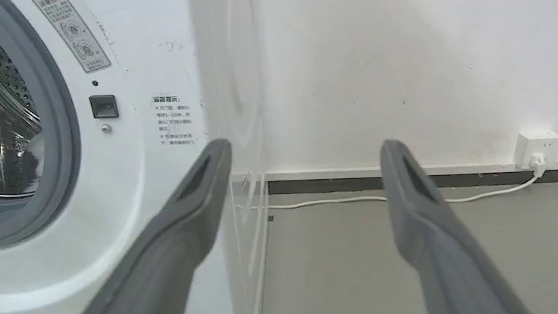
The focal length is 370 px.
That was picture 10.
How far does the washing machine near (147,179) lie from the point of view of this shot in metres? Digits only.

0.350

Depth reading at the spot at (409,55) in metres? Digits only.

0.813

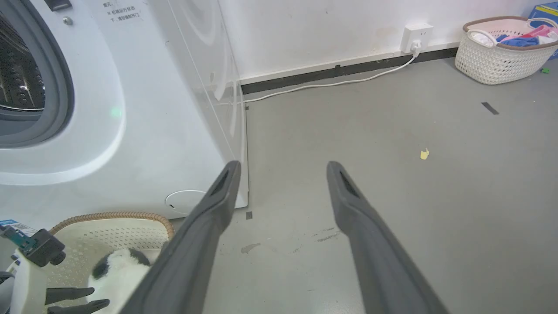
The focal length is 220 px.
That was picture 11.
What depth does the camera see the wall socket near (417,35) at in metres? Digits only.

0.761

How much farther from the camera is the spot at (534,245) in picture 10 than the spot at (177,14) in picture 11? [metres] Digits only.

0.513

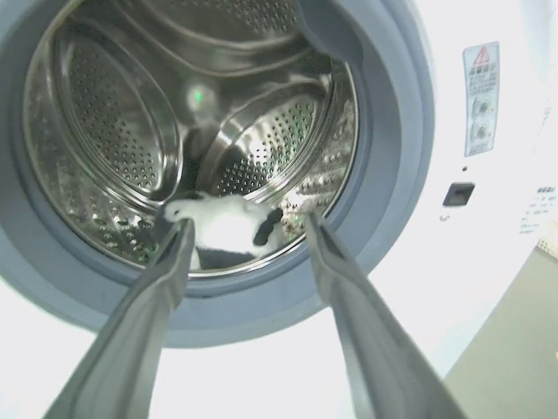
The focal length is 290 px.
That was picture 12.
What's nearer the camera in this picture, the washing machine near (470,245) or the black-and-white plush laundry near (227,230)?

washing machine

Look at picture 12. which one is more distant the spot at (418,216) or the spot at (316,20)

spot at (418,216)

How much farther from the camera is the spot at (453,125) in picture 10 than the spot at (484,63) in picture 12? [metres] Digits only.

0.694

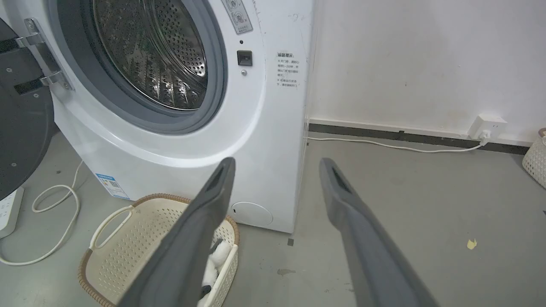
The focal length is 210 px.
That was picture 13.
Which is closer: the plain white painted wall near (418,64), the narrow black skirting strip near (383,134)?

plain white painted wall

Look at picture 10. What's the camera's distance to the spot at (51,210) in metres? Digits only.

0.398

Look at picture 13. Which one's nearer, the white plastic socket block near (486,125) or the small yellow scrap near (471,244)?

small yellow scrap

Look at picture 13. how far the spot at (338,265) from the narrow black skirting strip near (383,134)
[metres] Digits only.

0.594

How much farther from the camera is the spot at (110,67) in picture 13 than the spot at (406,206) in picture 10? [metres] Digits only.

0.373

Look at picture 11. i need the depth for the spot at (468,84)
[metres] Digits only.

0.741

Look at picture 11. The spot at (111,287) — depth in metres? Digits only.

0.354

